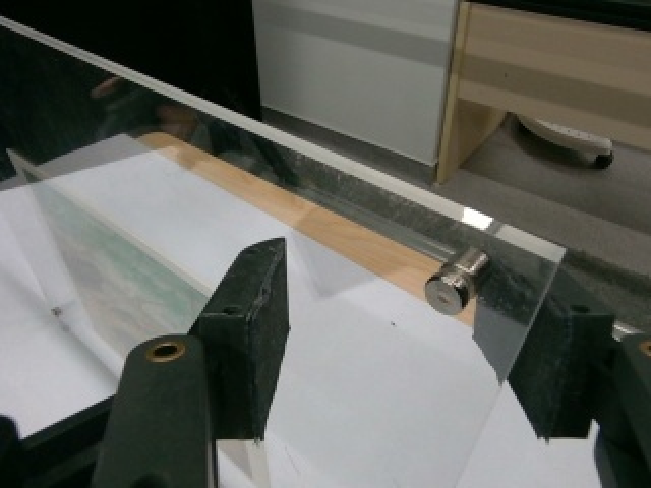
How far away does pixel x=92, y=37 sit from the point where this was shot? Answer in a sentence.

Measured from the camera, pixel x=92, y=37 is 1077 millimetres away.

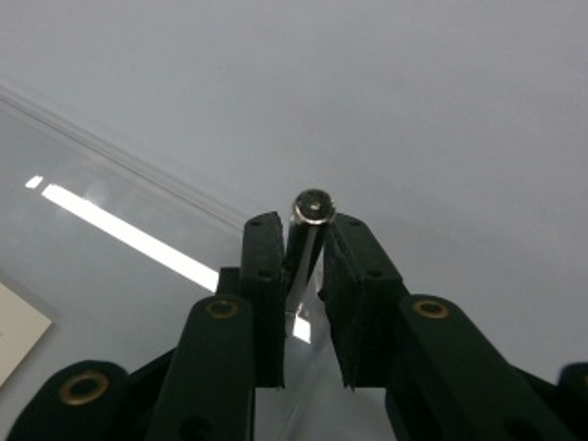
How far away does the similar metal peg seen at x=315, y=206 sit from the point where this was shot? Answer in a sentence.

Measured from the camera, the similar metal peg seen at x=315, y=206 is 82 millimetres away.

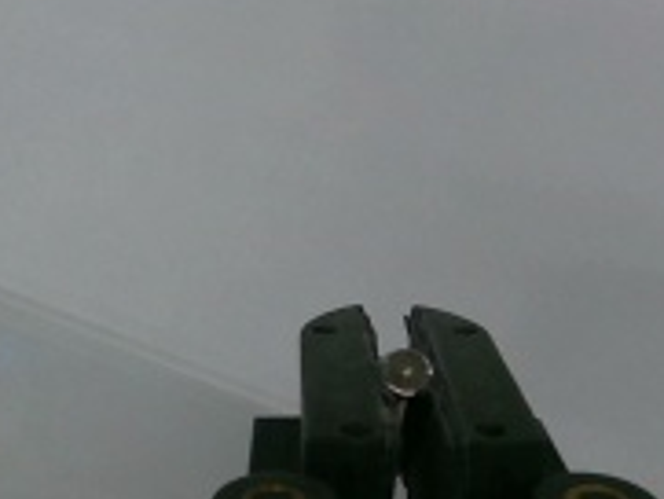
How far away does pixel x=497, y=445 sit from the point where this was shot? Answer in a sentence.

Measured from the camera, pixel x=497, y=445 is 75 millimetres away.

